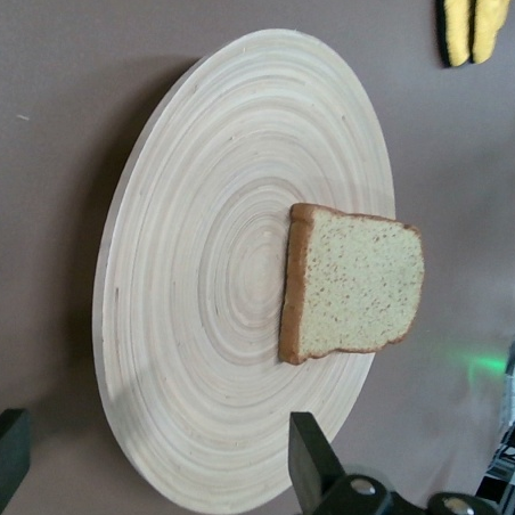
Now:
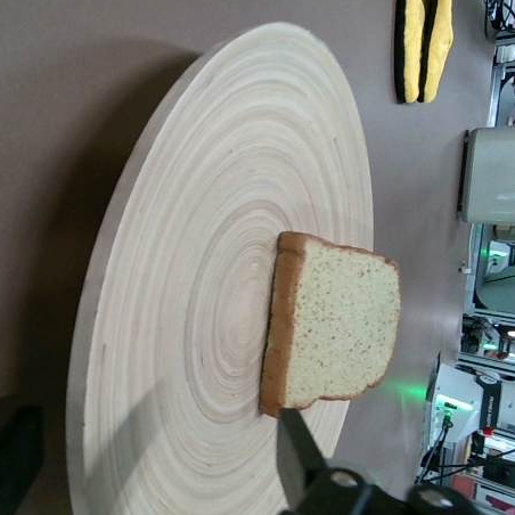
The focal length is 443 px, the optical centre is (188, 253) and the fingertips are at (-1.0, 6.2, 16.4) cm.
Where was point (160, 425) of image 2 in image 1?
[178, 360]
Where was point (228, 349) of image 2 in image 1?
[243, 304]
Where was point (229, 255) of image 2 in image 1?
[239, 225]
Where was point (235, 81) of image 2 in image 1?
[224, 83]
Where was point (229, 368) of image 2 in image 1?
[245, 320]
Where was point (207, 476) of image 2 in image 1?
[227, 406]
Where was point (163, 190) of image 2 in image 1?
[162, 176]
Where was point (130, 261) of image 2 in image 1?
[136, 230]
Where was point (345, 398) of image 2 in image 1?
[363, 351]
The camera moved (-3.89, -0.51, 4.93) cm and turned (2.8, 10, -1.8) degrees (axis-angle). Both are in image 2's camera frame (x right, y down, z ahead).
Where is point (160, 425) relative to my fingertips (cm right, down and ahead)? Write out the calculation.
Same point in image 1: (178, 360)
Lens distortion: small
Without the rotation = (178, 360) rotated by (-2.8, -10, 1.8) degrees = (95, 384)
Shift in x = 95 - 160 = -65 px
Pixels from centre = 95 - 188 = -93 px
Depth = (focal length · move right - pixels from centre · move ahead) / shift = (443 · (-3.89) - (-93) · 4.93) / (-65) = (-1723.27 - (-458.49)) / (-65) = -1264.78 / (-65) = 19.5 cm
Right of the camera = (x - centre x) · depth / focal length = (160 - 188) · 19.5 / 443 = -1.2 cm
Down from the camera = (y - centre y) · depth / focal length = (425 - 253) · 19.5 / 443 = 7.6 cm
From the fingertips = (right, down, depth) - fingertips = (-1.2, 7.6, 19.5) - (-1.0, 6.2, 16.4) = (-0.2, 1.4, 3.1) cm
Between the fingers? no
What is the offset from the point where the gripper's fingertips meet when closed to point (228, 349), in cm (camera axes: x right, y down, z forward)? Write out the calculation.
Same point in image 1: (243, 304)
Lens distortion: small
Without the rotation = (243, 304) rotated by (-2.8, -10, 1.8) degrees = (164, 326)
Shift in x = 164 - 228 = -64 px
Pixels from centre = 164 - 188 = -24 px
Depth = (focal length · move right - pixels from centre · move ahead) / shift = (443 · (-3.89) - (-24) · 4.93) / (-64) = (-1723.27 - (-118.32)) / (-64) = -1604.95 / (-64) = 25.1 cm
Right of the camera = (x - centre x) · depth / focal length = (228 - 188) · 25.1 / 443 = 2.3 cm
Down from the camera = (y - centre y) · depth / focal length = (349 - 253) · 25.1 / 443 = 5.4 cm
From the fingertips = (right, down, depth) - fingertips = (2.3, 5.4, 25.1) - (-1.0, 6.2, 16.4) = (3.3, -0.8, 8.7) cm
Between the fingers? no
